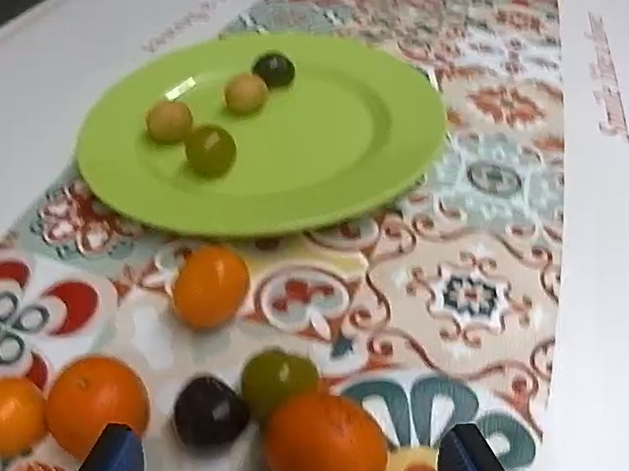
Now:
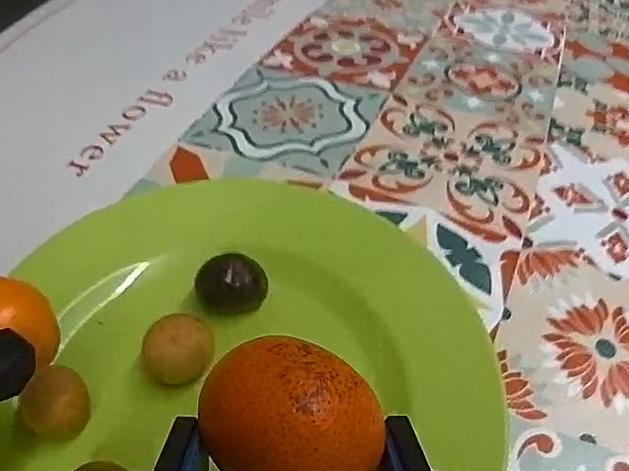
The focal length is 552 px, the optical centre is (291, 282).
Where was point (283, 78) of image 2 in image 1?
[283, 2]
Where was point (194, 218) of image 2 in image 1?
[244, 50]
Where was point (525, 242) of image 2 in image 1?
[449, 64]
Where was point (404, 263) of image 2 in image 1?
[374, 58]
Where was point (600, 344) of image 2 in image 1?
[503, 102]
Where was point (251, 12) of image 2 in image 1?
out of view
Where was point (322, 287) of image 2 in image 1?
[327, 74]
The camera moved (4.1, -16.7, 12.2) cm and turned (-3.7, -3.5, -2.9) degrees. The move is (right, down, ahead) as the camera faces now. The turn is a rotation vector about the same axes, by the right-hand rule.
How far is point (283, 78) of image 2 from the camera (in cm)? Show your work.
In image 1: (283, 2)
Lens distortion: too large to triangulate
Depth ≈ 34.8 cm
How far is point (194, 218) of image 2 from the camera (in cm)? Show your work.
In image 1: (244, 50)
Lens distortion: too large to triangulate
Depth ≈ 24.6 cm
